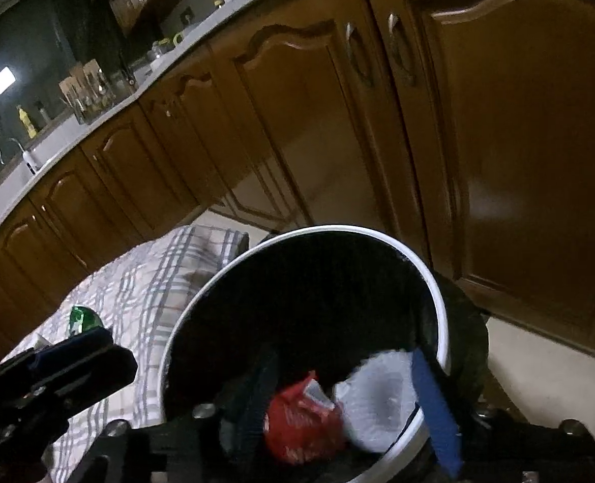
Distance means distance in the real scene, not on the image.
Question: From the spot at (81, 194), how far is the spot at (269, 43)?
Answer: 1248 mm

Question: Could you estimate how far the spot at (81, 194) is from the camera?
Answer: 1257 mm

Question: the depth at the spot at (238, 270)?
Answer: 263 mm

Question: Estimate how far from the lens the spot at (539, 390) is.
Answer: 431 mm

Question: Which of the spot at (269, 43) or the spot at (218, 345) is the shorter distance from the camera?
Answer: the spot at (218, 345)

